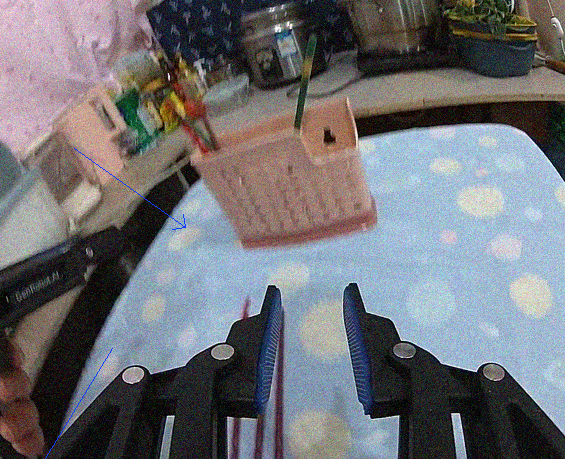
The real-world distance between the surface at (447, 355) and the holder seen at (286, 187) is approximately 0.24 m.
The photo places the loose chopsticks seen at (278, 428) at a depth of 0.22 m.
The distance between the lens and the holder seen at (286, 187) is 0.33 m.
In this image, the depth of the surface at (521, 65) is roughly 0.45 m.
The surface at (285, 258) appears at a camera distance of 0.37 m.
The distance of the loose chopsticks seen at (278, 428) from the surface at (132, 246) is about 0.61 m.
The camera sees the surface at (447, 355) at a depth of 0.21 m.
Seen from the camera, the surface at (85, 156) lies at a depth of 0.65 m.
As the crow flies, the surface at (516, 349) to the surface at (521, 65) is 0.67 m.
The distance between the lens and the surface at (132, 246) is 0.68 m.
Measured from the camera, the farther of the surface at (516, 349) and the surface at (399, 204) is the surface at (399, 204).
